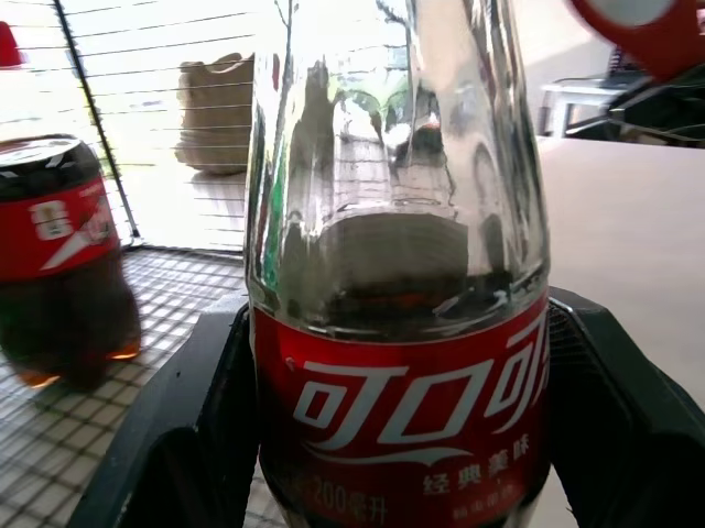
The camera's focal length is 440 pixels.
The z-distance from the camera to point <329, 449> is 0.06 m.
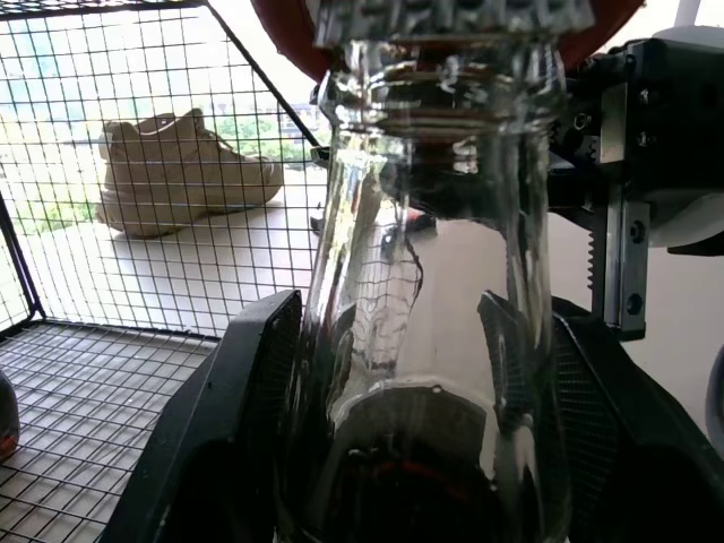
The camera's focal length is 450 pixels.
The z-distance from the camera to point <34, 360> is 0.29 m.
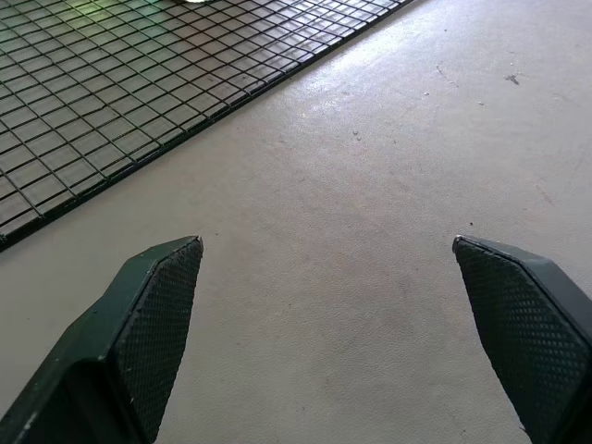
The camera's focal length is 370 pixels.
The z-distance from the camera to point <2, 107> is 0.18 m.
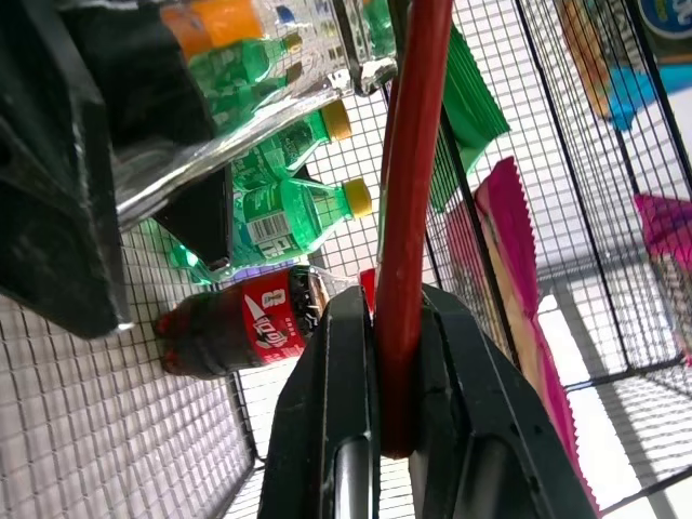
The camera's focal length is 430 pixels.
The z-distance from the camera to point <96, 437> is 0.21 m.
